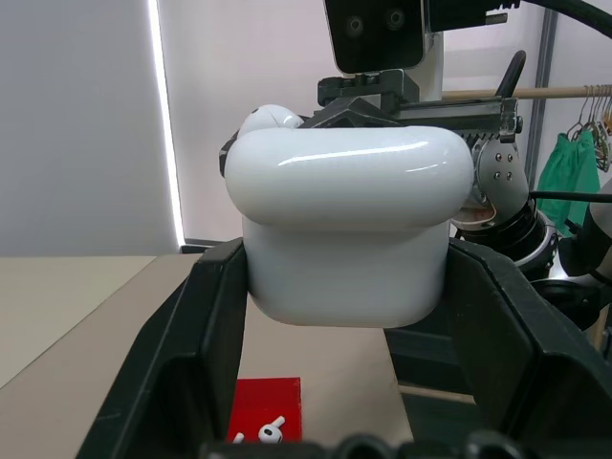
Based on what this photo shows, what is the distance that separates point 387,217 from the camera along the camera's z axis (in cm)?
7.6

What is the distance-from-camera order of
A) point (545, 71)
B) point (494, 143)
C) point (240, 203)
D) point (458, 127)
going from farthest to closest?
point (545, 71)
point (494, 143)
point (458, 127)
point (240, 203)

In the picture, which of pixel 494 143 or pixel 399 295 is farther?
pixel 494 143

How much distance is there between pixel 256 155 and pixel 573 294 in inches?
11.01

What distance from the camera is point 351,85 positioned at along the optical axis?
0.150 m

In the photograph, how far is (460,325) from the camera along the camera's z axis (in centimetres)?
8.4

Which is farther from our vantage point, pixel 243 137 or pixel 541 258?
pixel 541 258

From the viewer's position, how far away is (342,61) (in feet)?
0.540

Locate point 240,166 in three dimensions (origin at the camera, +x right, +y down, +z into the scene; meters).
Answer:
(-0.013, -0.013, 0.076)

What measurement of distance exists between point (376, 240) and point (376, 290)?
1.3cm

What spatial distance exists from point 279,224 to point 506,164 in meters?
0.207

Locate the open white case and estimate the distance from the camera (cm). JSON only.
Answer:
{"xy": [347, 229], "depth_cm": 8.1}

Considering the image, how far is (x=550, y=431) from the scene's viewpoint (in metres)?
0.062

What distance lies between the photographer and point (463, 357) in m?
0.081

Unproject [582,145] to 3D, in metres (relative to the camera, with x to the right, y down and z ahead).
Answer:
(0.799, -0.245, 1.077)

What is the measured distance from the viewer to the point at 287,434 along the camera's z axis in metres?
0.294

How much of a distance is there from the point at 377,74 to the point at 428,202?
0.106 metres

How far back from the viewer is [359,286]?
0.296ft
